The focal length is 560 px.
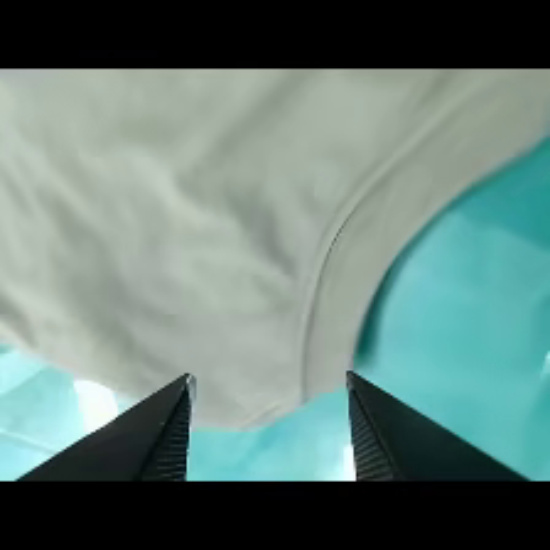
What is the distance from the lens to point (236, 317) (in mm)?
316

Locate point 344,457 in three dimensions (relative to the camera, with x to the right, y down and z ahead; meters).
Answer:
(0.060, 0.087, 0.321)

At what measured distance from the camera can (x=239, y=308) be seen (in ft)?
1.02

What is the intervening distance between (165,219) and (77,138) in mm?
69

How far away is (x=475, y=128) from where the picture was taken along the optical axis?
0.22 meters

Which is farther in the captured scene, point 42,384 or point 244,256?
point 42,384

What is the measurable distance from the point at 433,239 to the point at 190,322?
150mm

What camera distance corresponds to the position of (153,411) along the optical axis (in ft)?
0.45

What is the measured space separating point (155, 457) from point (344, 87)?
17.8 centimetres

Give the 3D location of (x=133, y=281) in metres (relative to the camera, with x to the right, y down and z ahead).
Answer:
(-0.064, -0.015, 0.343)

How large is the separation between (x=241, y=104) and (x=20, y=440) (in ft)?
1.22

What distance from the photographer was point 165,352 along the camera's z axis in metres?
0.36

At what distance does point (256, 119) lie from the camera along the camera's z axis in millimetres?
261

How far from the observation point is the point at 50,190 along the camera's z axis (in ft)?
1.13

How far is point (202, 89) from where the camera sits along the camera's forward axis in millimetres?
269

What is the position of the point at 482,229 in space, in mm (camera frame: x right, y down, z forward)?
(100, -31, 232)

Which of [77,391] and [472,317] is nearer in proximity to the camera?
[472,317]

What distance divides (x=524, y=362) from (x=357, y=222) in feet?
0.31

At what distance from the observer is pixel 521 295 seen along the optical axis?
0.773 ft

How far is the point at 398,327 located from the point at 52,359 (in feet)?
0.87

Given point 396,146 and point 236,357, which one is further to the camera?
point 236,357
